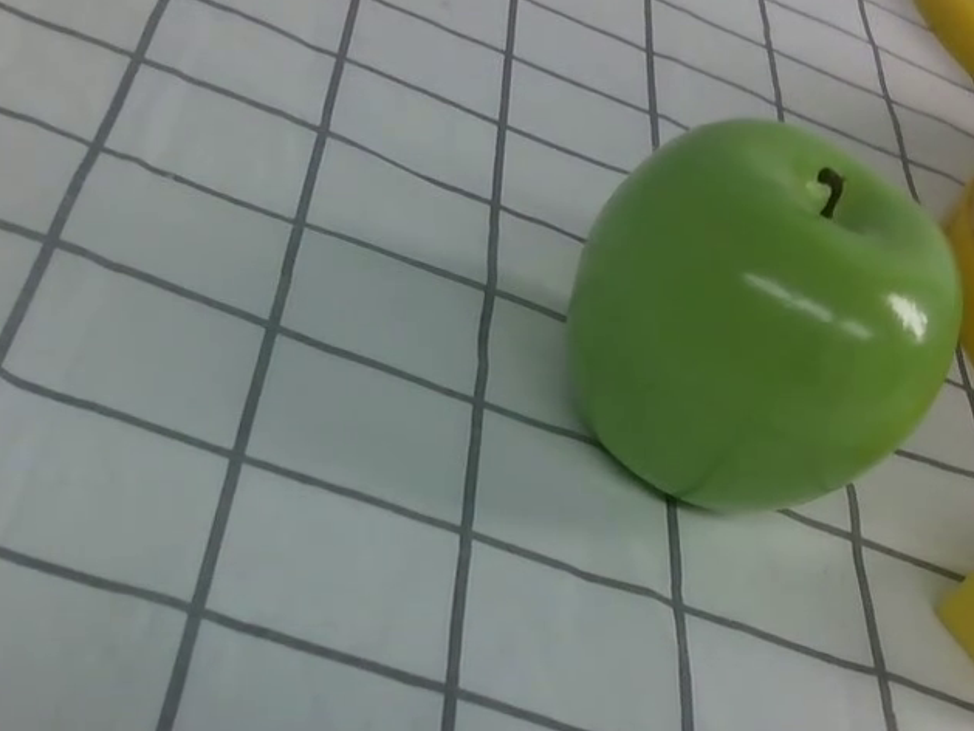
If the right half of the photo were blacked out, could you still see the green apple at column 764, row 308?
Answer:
no
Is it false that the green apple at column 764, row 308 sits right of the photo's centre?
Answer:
no
